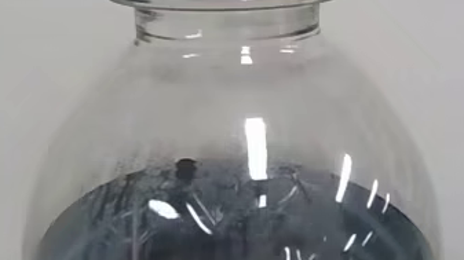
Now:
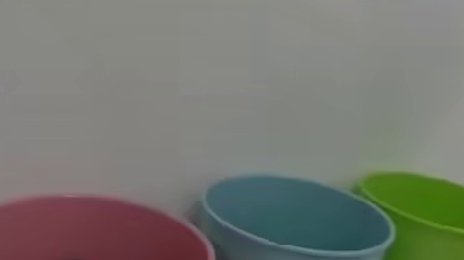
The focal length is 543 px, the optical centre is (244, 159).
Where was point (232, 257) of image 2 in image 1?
out of view
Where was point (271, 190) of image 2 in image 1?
out of view
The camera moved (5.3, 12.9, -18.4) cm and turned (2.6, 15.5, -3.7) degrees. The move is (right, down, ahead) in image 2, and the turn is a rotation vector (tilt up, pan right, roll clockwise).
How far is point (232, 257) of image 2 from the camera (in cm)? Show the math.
Match in image 1: out of view, so can't triangulate
Depth by eye: about 40.6 cm
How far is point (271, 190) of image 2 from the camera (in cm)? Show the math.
Match in image 1: out of view, so can't triangulate
Depth by eye: about 53.1 cm
